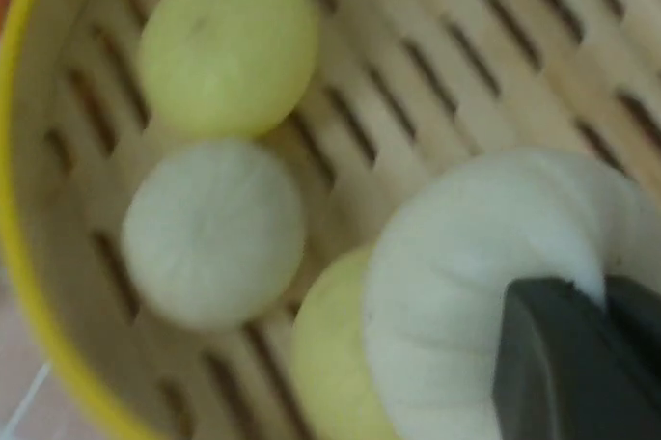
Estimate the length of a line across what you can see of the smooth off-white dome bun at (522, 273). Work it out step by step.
Actual span ≈ 4.3 cm
Opposite edges: (381, 399), (629, 180)
Span in the image = √((629 - 381)² + (399 - 180)²) = 331 px
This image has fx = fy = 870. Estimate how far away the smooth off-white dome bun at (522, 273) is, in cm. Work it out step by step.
Depth = focal length × actual span / span in the image = 870 × 4.3 / 331 = 11.3 cm
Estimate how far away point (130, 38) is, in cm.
29.6
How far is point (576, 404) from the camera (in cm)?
8.3
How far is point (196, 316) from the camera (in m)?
0.249
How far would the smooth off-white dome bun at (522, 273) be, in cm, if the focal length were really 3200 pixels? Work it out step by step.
Depth = focal length × actual span / span in the image = 3200 × 4.3 / 331 = 41.6 cm
